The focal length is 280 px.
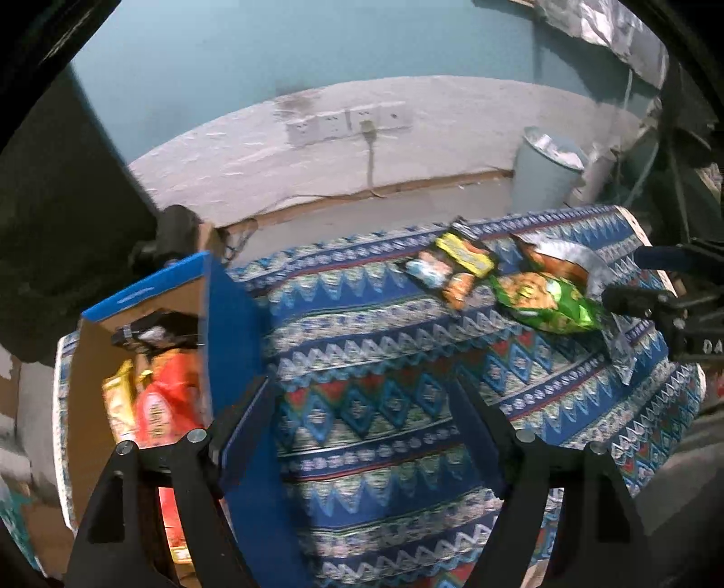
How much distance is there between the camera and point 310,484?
201 mm

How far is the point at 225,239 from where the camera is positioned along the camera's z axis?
87.1 cm

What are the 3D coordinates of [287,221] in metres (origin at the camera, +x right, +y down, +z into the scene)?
(-0.243, -0.280, 0.879)

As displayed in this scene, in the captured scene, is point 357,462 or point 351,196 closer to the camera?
point 357,462

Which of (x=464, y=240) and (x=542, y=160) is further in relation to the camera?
(x=542, y=160)

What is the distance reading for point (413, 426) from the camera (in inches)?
8.98

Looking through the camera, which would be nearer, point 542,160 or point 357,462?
point 357,462

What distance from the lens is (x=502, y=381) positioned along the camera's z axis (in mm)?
247

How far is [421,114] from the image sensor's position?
64.6 centimetres

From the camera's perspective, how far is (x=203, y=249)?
731mm

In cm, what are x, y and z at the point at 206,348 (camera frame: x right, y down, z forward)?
(-10.2, 2.9, 16.4)

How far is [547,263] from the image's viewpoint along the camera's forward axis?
0.806 feet

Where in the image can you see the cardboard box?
(94,362)

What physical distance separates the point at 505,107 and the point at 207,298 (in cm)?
94.9

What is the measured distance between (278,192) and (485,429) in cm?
88.5

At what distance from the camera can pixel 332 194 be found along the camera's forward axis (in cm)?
86.2

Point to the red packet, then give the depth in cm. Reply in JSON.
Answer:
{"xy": [167, 407], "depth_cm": 15.6}

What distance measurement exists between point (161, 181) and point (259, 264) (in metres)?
0.662

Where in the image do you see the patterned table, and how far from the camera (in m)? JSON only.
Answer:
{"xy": [371, 407], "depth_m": 0.235}

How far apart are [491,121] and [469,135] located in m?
0.096
